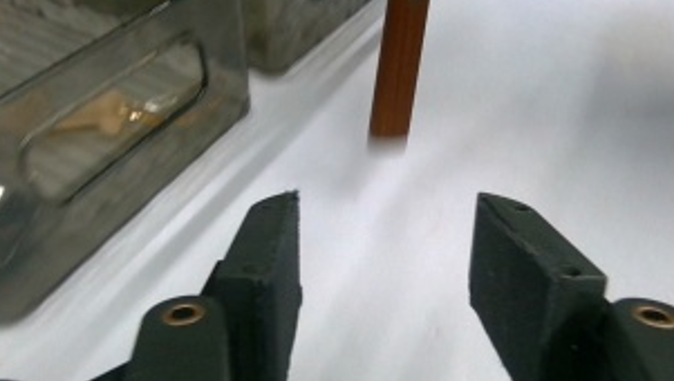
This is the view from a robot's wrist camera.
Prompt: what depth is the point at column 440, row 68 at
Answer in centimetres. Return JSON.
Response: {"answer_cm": 29.7}

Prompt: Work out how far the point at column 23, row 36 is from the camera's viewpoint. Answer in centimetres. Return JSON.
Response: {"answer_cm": 28.9}

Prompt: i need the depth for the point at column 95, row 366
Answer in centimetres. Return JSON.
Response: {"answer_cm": 16.4}

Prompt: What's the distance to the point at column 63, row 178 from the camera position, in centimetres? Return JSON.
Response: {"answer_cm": 21.8}

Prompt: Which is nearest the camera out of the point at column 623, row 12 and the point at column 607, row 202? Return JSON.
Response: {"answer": "point at column 607, row 202"}

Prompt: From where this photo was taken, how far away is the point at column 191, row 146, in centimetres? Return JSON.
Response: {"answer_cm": 22.1}

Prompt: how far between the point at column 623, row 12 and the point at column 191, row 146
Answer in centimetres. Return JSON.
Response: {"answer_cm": 33.5}

